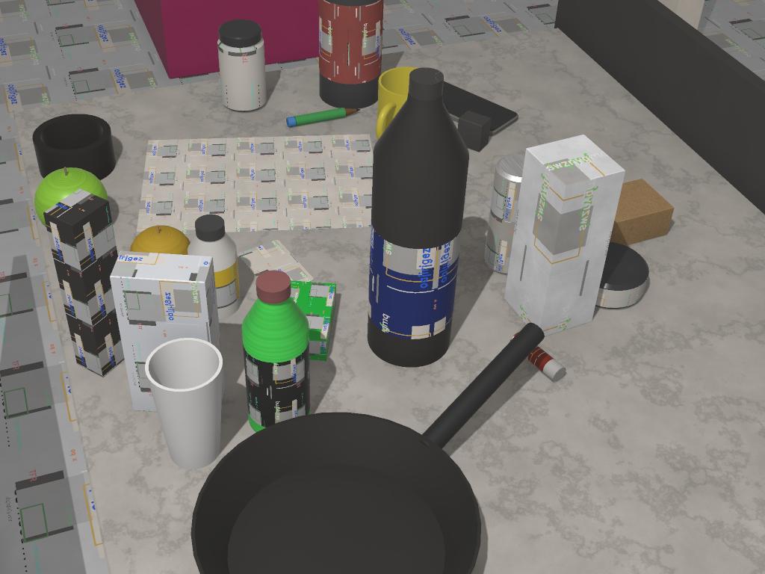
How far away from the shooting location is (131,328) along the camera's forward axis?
36.25 inches

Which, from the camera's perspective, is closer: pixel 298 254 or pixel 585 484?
pixel 585 484

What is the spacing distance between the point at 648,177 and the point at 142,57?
7.976 ft

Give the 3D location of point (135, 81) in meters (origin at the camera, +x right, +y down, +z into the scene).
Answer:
(-0.791, -0.657, 3.264)

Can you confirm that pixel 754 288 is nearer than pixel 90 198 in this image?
No

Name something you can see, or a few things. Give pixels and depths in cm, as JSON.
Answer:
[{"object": "card", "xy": [274, 261], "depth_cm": 117.4}, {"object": "marker", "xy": [319, 116], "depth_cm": 140.2}]

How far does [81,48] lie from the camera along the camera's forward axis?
11.234ft

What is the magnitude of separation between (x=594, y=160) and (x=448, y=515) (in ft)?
1.22

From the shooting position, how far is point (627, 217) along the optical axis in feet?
3.91

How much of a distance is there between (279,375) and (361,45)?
62.2 centimetres

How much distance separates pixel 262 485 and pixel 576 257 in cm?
38.7

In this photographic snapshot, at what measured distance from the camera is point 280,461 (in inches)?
36.55

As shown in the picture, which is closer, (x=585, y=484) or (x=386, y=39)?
(x=585, y=484)

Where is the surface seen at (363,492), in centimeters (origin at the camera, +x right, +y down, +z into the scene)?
(-1.7, 18.6, 92.0)

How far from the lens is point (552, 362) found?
103.6 cm

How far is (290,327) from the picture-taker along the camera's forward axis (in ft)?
2.93

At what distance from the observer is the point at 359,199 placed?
1273 mm

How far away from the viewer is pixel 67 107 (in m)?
1.42
